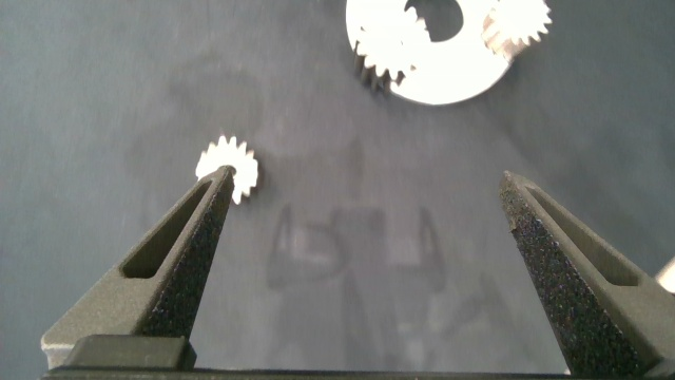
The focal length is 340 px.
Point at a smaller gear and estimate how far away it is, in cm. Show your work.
Pixel: (390, 37)
Opposite edges: (356, 67), (426, 30)
Apparent size = √((426 - 356)² + (67 - 30)²) = 79 px
Real size ≈ 6.0 cm
Depth = focal length · real size / apparent size = 340 · 6.0 / 79 = 25.8 cm
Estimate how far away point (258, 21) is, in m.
0.272
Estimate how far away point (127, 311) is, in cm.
6.8
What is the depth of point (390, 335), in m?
0.260
